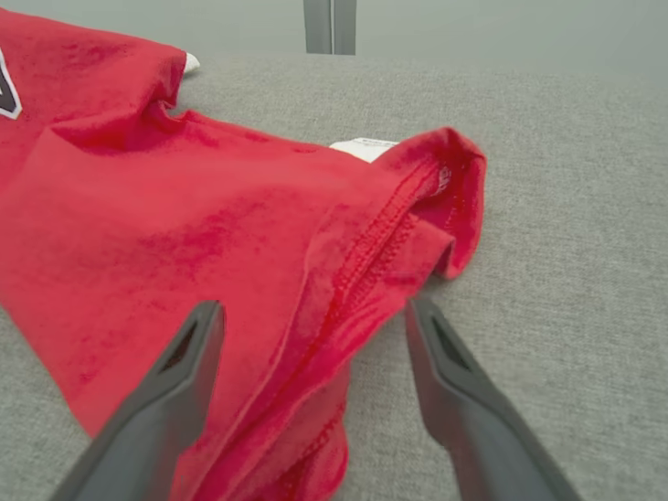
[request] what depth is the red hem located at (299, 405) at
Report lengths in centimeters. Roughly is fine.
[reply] 11 cm
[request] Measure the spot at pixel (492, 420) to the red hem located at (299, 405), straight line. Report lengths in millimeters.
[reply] 52 mm
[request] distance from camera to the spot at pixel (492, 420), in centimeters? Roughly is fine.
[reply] 7 cm
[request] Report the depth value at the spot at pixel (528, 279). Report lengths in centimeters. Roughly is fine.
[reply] 17 cm
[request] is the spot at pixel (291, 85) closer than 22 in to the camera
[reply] yes
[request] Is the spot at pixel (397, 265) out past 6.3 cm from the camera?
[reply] yes
